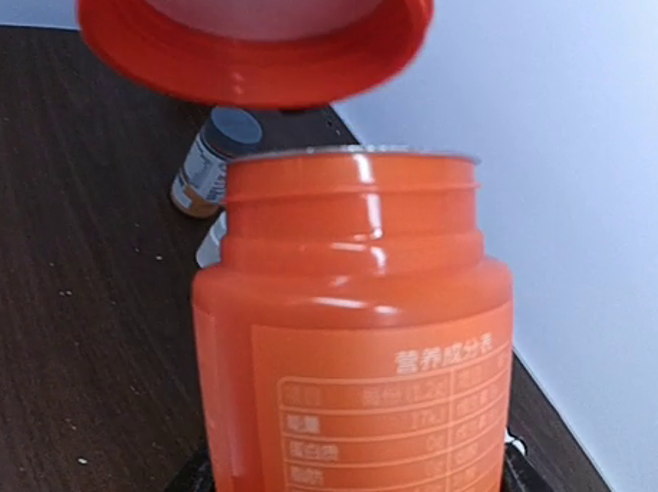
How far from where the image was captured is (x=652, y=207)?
51.9cm

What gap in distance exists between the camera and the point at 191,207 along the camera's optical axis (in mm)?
459

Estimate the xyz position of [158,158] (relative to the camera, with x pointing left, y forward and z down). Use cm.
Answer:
(18.2, 49.4, -9.1)

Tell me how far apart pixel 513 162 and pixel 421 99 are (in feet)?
0.59

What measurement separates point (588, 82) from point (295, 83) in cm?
60.8

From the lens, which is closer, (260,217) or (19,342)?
(260,217)

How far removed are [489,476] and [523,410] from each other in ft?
1.89

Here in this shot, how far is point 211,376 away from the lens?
0.217 feet

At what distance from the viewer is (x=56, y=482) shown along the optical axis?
25.8 centimetres

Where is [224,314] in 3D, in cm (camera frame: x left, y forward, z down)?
(1.4, 6.2, 0.9)

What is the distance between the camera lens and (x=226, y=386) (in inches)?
2.50

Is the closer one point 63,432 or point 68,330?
point 63,432

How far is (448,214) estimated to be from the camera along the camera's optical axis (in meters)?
0.06

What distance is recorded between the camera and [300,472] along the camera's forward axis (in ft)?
0.20

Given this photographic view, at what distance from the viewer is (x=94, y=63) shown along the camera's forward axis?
52.3 cm

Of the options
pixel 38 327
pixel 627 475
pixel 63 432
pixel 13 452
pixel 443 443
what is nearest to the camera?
pixel 443 443

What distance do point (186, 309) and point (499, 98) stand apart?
1.647 feet

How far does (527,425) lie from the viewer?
0.56m

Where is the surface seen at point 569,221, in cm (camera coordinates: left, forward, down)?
(-32.1, 59.6, -2.9)

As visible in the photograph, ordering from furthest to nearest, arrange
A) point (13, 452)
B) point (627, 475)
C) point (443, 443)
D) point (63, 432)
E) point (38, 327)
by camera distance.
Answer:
1. point (627, 475)
2. point (38, 327)
3. point (63, 432)
4. point (13, 452)
5. point (443, 443)

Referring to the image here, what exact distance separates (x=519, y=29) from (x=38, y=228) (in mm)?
633

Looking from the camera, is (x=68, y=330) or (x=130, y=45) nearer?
(x=130, y=45)

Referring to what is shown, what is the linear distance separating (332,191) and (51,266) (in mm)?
369
